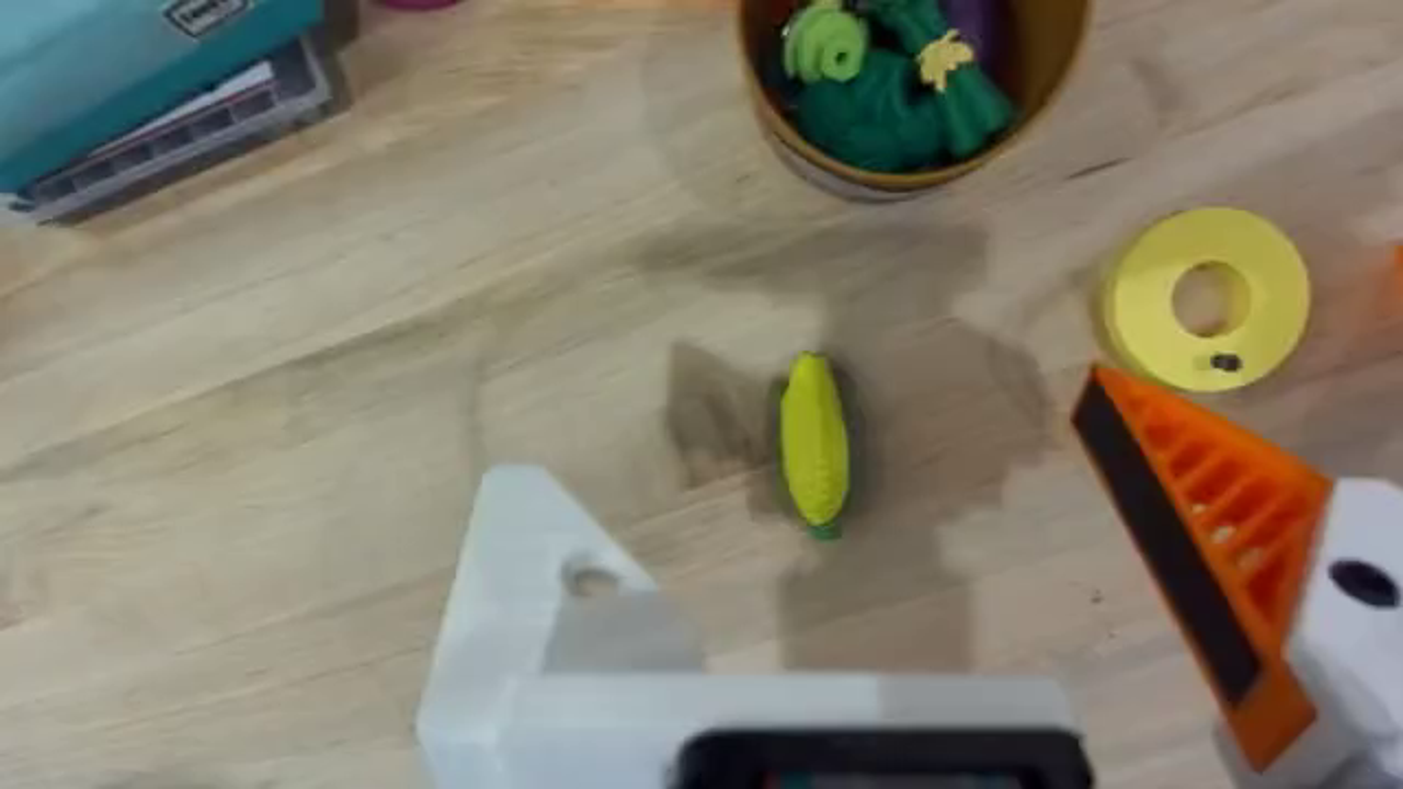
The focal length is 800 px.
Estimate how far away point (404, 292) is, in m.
0.458
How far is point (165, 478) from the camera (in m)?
0.467
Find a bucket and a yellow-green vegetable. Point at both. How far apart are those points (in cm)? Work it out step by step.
Bucket: pixel (910, 88), depth ≈ 37.1 cm
Yellow-green vegetable: pixel (816, 439), depth ≈ 40.2 cm
Offset in the image plane ≈ 16.9 cm
Depth offset = 40.2 − 37.1 = 3.1 cm
Straight-line distance = √(offset in the image plane² + depth offset²) = √(16.9² + 3.1²) = 17.2 cm
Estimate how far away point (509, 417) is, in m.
0.447
